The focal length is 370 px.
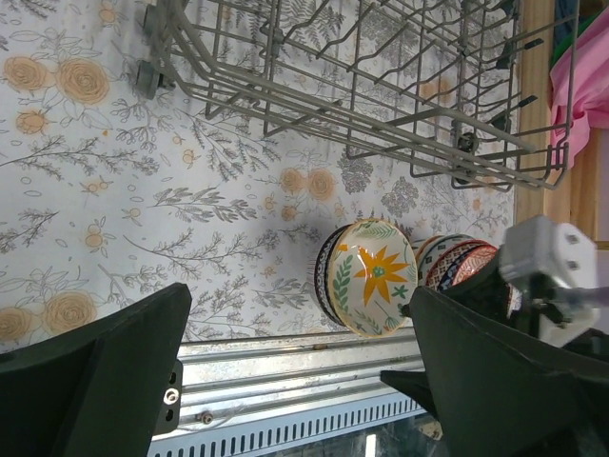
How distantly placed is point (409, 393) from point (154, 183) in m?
0.295

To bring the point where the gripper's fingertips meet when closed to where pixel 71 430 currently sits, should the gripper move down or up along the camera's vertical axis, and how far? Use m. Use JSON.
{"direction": "down", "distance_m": 0.018}

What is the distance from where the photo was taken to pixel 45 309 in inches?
12.04

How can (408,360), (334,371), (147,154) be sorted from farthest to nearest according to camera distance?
(408,360) > (334,371) > (147,154)

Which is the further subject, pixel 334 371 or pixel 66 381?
pixel 334 371

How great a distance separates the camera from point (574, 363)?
0.213 feet

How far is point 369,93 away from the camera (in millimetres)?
497

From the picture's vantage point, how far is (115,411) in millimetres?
83

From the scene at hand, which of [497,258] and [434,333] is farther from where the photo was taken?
[497,258]

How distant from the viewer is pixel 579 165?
79.8 centimetres

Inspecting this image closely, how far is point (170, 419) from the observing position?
350 millimetres

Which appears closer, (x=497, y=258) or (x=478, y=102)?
(x=497, y=258)

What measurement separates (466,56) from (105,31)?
545 millimetres

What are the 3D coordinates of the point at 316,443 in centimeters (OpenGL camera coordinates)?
(1.2, -25.6, -45.1)

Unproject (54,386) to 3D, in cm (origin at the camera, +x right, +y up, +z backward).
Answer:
(-4.4, -2.6, -6.3)

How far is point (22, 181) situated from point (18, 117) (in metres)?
0.052

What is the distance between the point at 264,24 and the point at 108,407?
0.424 m

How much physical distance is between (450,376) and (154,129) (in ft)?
1.129

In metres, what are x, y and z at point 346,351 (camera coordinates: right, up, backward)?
(0.051, -0.151, -0.477)

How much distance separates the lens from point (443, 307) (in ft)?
0.351

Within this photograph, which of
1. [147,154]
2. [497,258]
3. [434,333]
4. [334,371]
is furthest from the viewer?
[334,371]

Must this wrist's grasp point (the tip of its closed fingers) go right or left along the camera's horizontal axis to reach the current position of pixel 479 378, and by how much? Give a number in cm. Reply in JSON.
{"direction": "right", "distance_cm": 4.2}

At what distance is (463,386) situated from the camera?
8.9 cm

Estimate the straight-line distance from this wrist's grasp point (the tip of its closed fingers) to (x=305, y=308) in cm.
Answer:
30.4

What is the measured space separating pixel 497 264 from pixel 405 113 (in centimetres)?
32.3

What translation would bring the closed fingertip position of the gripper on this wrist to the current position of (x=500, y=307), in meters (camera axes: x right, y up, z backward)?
(0.154, -0.039, -0.137)

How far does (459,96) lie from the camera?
573 millimetres
